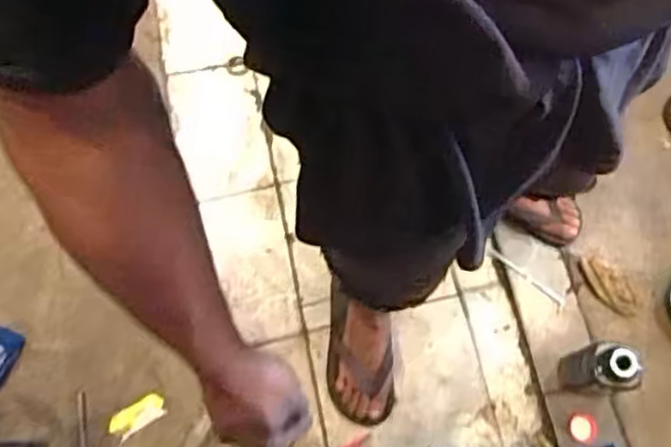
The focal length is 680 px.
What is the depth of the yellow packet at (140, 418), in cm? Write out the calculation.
Edges: (108, 433), (164, 399)
Physical span ≈ 11.3 cm
Span in the image = √((164 − 108)² + (433 − 399)²) = 66 px
Distance from the camera = focal length × physical span / span in the image = 680 × 11.3 / 66 = 116.4 cm
